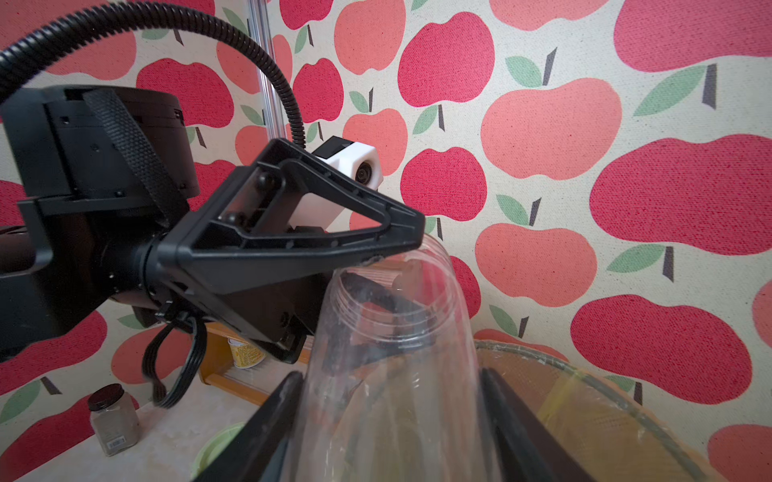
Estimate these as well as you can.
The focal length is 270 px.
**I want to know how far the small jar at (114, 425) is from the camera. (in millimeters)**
Somewhere near 473 mm.

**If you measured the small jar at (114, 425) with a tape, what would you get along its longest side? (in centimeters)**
Roughly 11.4 cm at its longest.

